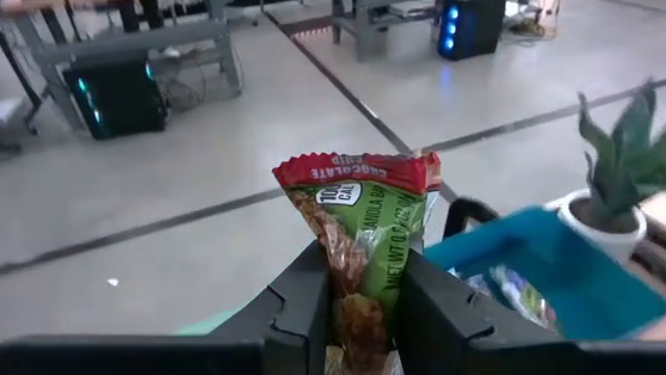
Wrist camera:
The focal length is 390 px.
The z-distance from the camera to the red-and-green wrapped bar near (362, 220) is 9 centimeters.
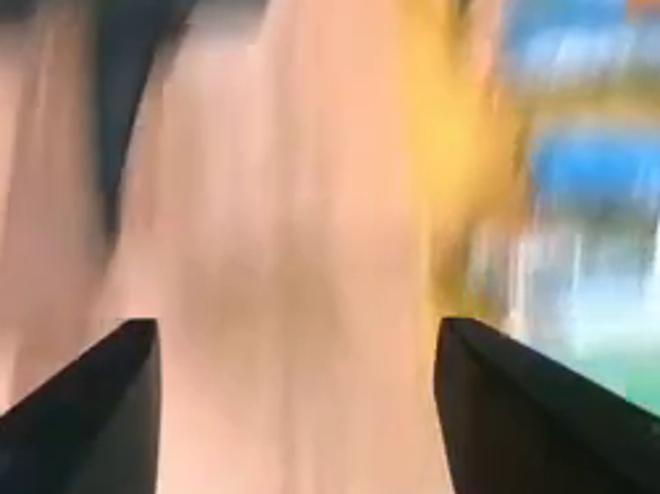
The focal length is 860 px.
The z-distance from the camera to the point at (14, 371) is 34 centimeters.
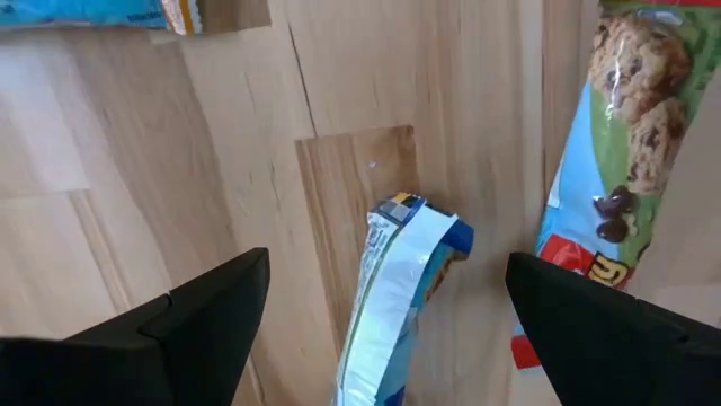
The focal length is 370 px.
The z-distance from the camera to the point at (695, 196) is 12 centimeters.
